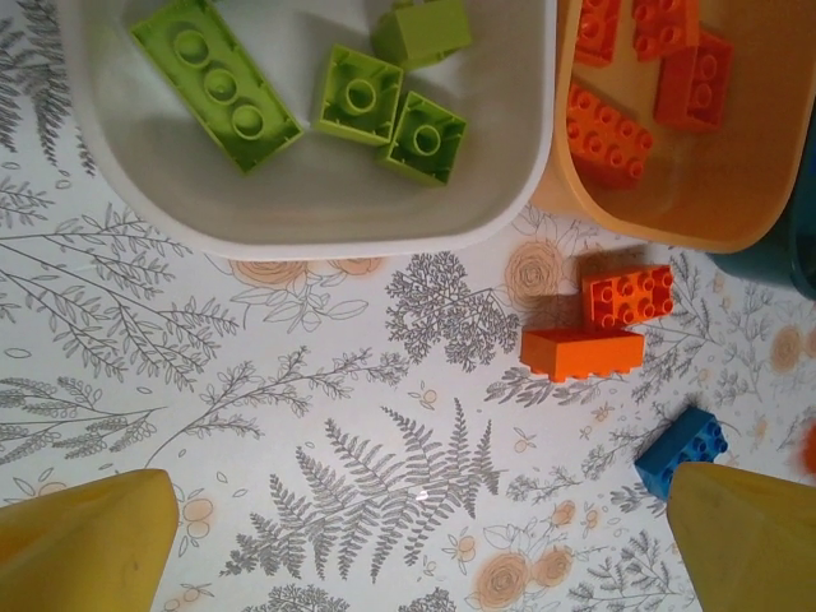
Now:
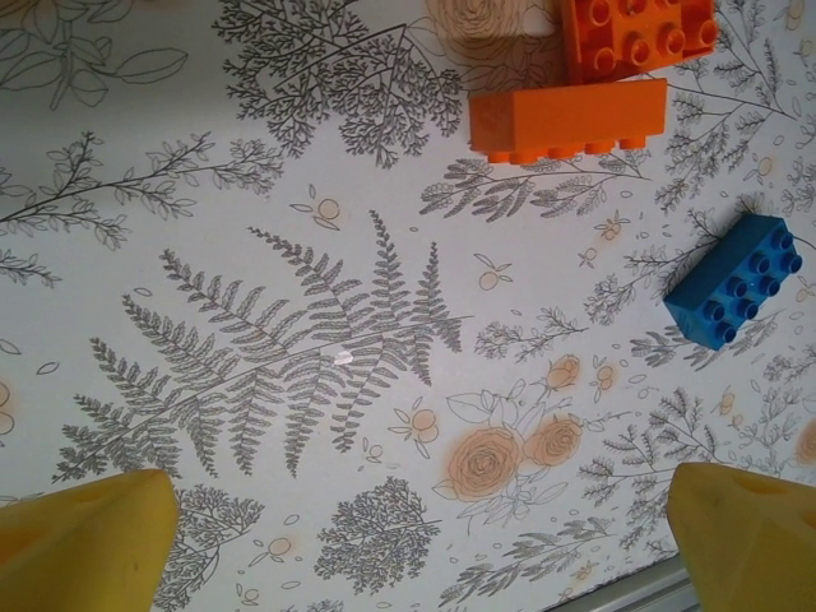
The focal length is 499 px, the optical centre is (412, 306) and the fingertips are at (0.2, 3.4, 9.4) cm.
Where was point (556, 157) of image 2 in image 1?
[577, 378]
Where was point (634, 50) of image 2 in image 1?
[625, 314]
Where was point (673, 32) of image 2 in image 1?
[648, 305]
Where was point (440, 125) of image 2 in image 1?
[503, 346]
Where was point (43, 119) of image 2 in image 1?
[282, 338]
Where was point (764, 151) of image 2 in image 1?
[702, 364]
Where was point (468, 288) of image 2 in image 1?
[507, 451]
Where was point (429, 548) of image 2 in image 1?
out of view
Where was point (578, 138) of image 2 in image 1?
[591, 369]
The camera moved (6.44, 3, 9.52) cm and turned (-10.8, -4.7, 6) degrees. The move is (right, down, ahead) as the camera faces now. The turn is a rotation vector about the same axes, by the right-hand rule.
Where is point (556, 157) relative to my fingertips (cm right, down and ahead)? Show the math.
Match in image 1: (577, 378)
Lens distortion: small
Corrected for the turn = (577, 378) rotated by (10.8, 4.7, -6) degrees = (625, 264)
Shift in y = 264 - 157 = 107 px
Pixels from centre = 264 - 306 = -42 px
Depth = (focal length · move down - pixels from centre · move ahead) / shift = (499 · 3 - (-42) · 9.52) / 107 = (1497 - (-399.84)) / 107 = 1896.84 / 107 = 17.7 cm
Right of the camera = (x - centre x) · depth / focal length = (556 - 412) · 17.7 / 499 = 5.1 cm
Down from the camera = (y - centre y) · depth / focal length = (157 - 306) · 17.7 / 499 = -5.3 cm
From the fingertips = (right, down, depth) - fingertips = (5.1, -5.3, 17.7) - (0.2, 3.4, 9.4) = (4.9, -8.7, 8.3) cm
Between the fingers? no
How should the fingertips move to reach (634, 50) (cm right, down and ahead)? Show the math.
Match in image 1: (625, 314)
Lens distortion: small
Corrected for the turn = (625, 314) rotated by (10.8, 4.7, -6) degrees = (675, 191)
Shift in y = 191 - 50 = 141 px
Pixels from centre = 191 - 306 = -115 px
Depth = (focal length · move down - pixels from centre · move ahead) / shift = (499 · 3 - (-115) · 9.52) / 141 = (1497 - (-1094.8)) / 141 = 2591.8 / 141 = 18.4 cm
Right of the camera ≈ 8.3 cm
Down from the camera ≈ -9.6 cm
From the fingertips = (right, down, depth) - fingertips = (8.3, -9.6, 18.4) - (0.2, 3.4, 9.4) = (8.1, -13.0, 9.0) cm
Between the fingers? no
